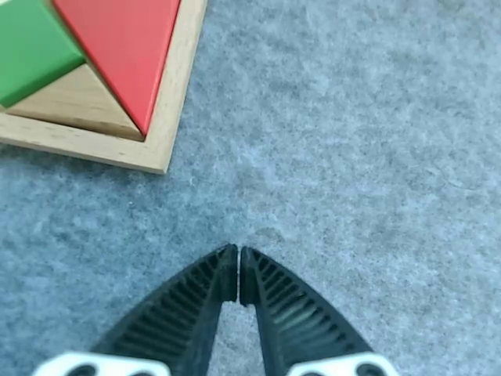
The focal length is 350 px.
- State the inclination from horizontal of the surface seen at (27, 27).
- 6 degrees.
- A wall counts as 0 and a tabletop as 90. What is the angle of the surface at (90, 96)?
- 88 degrees.
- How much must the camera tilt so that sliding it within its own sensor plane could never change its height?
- 14 degrees.
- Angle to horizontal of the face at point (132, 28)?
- 3 degrees.
